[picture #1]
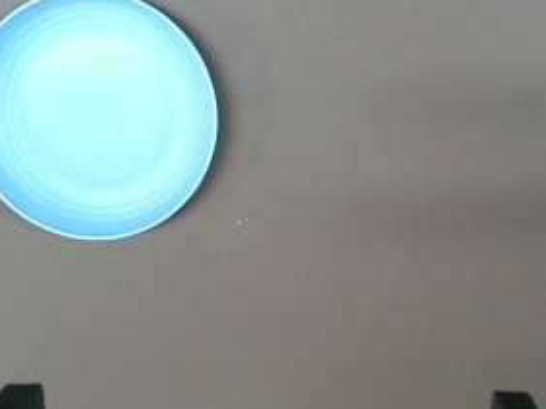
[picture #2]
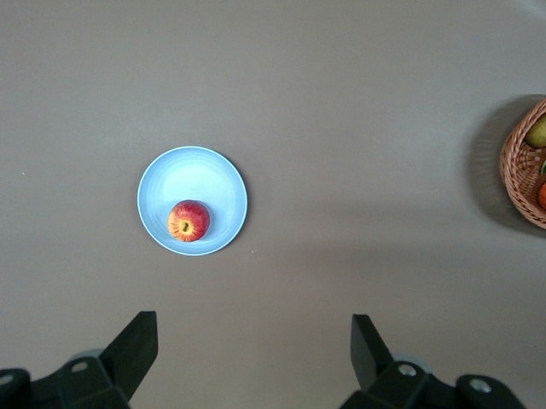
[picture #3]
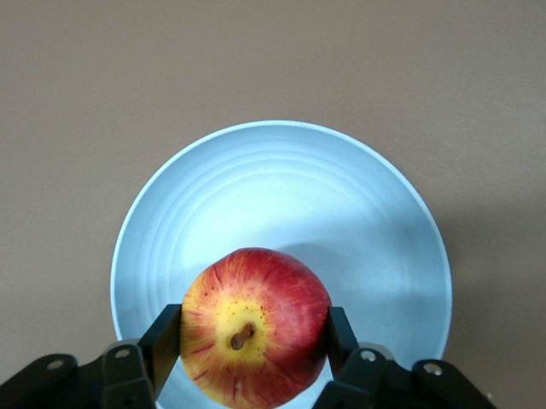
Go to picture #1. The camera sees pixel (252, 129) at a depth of 618 millimeters.
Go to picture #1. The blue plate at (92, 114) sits 614 millimeters from the camera.
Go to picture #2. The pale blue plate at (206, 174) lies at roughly 608 millimeters from the camera.
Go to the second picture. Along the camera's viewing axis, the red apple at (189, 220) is 563 millimeters out.
